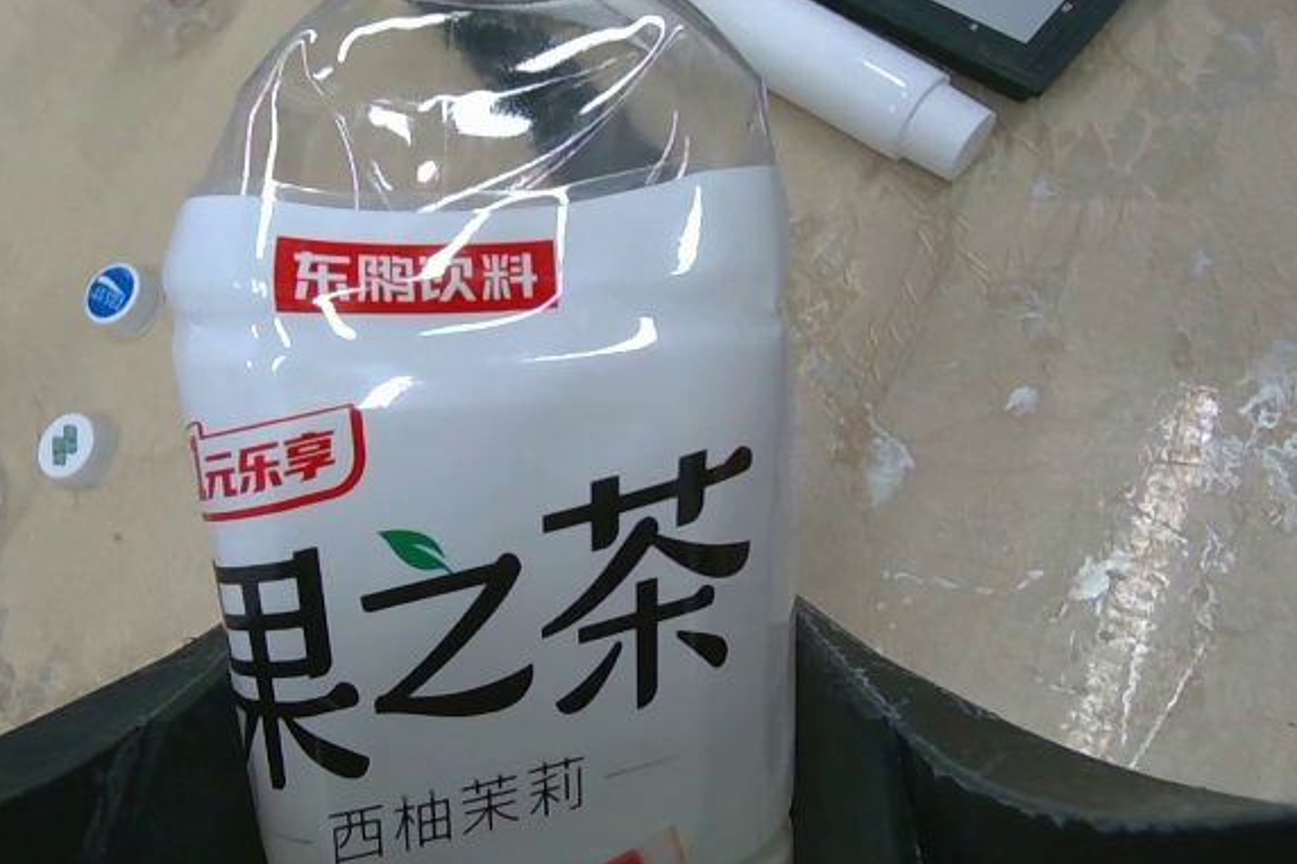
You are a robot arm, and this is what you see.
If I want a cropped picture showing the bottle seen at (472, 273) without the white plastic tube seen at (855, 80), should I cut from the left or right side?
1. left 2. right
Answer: 2. right
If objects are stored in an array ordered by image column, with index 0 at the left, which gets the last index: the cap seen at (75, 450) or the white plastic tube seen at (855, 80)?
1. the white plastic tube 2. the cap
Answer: 1. the white plastic tube
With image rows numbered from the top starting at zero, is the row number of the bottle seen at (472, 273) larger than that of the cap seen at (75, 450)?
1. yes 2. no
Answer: 2. no
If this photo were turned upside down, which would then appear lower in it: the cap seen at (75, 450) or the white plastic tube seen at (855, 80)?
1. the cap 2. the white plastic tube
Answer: 2. the white plastic tube
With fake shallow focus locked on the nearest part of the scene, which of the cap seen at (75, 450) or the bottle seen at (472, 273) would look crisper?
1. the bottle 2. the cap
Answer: 1. the bottle
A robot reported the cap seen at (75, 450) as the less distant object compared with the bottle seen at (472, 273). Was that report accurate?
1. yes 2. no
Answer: 2. no
